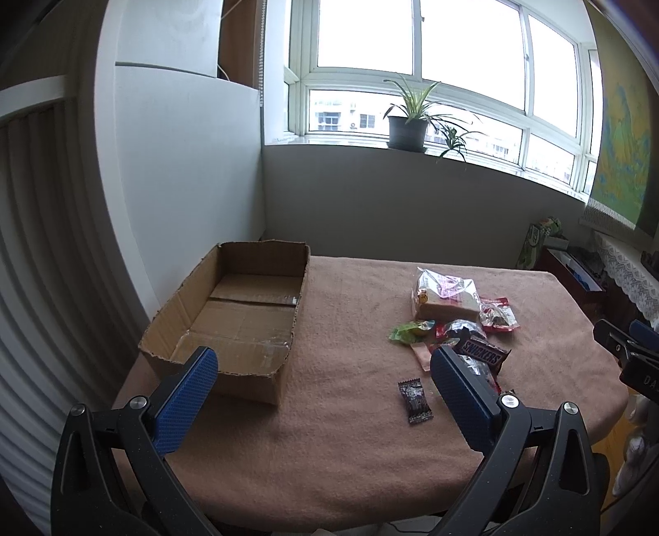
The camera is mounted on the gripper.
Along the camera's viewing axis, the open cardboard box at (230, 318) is 0.35 m out.
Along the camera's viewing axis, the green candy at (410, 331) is 0.33 m out.
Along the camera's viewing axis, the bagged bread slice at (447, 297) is 0.35 m out.
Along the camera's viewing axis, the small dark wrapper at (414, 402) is 0.24 m out.
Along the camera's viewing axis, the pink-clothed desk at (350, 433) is 0.22 m out.
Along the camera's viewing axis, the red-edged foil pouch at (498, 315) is 0.34 m out.
